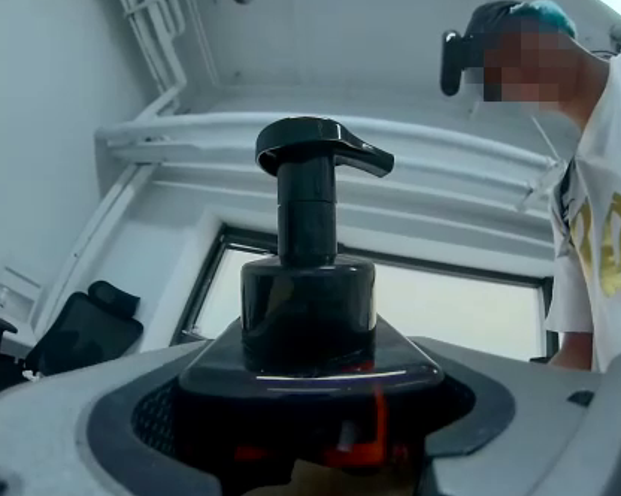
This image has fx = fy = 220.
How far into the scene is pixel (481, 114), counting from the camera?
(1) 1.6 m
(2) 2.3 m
(1)
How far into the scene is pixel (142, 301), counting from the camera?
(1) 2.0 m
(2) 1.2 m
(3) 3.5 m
(2)
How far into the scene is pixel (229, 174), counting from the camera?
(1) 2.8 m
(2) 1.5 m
(2)
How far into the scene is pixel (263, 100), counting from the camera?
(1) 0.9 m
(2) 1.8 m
(2)
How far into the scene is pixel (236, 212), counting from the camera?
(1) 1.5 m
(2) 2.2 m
(1)
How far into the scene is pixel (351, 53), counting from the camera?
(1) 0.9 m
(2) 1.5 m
(2)
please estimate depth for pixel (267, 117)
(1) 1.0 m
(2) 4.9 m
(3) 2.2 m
(1)
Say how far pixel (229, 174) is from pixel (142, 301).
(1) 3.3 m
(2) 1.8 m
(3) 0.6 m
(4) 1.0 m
(4)
